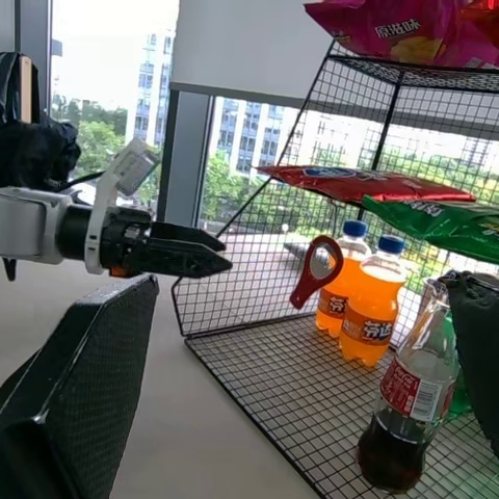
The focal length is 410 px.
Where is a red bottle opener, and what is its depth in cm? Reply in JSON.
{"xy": [320, 272], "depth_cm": 42.1}
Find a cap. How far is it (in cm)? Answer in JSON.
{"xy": [389, 243], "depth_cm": 46.0}
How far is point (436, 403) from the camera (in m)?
0.30
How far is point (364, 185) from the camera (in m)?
0.38
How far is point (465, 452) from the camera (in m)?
0.38
